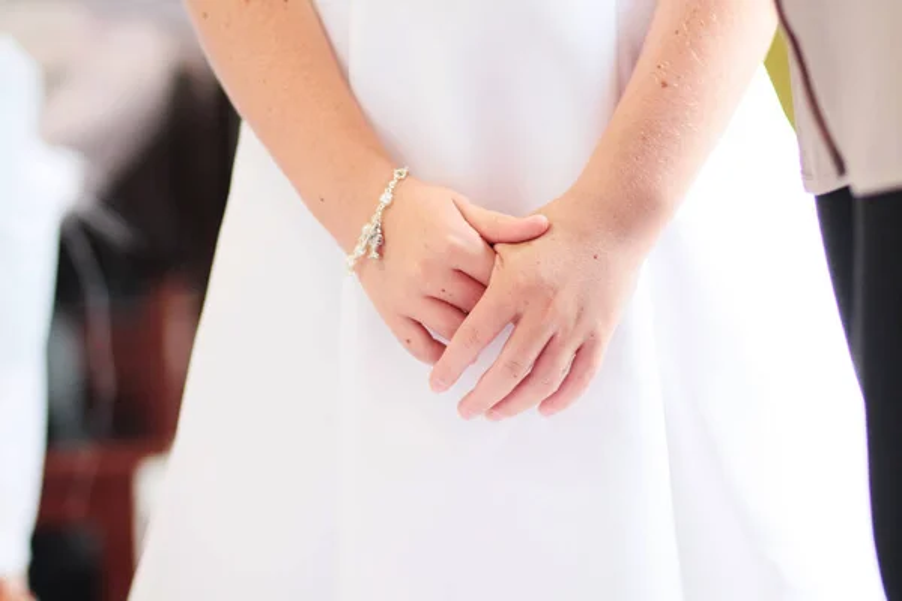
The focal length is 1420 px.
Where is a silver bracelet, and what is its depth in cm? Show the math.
Location: (375, 226)
Endpoints: (352, 272), (403, 167)
Size in pixels = √((403 − 352)² + (272 − 167)²) = 117 px
Real size ≈ 6.0 cm
Depth = focal length × real size ÷ size in pixels = 1420 × 6.0 ÷ 117 = 72.8 cm
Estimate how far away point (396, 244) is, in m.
0.719
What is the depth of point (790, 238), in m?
0.781
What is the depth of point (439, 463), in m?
0.745
